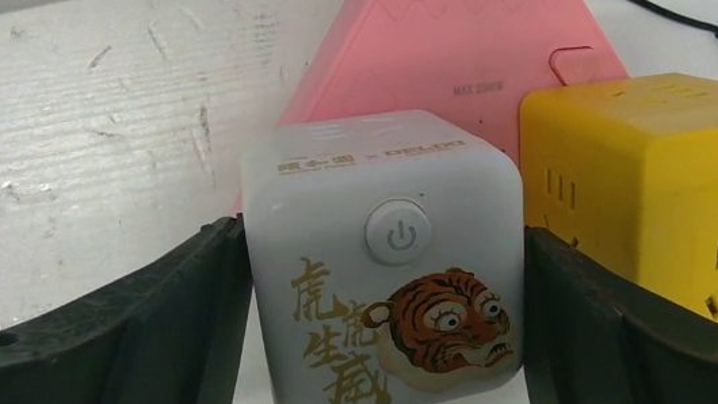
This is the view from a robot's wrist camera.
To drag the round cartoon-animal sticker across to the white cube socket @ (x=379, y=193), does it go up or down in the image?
up
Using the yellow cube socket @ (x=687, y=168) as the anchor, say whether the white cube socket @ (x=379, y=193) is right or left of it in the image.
left
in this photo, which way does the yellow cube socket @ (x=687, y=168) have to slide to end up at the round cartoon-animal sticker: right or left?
left
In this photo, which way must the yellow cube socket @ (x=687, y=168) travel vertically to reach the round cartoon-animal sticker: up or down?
down
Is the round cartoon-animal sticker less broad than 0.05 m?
yes
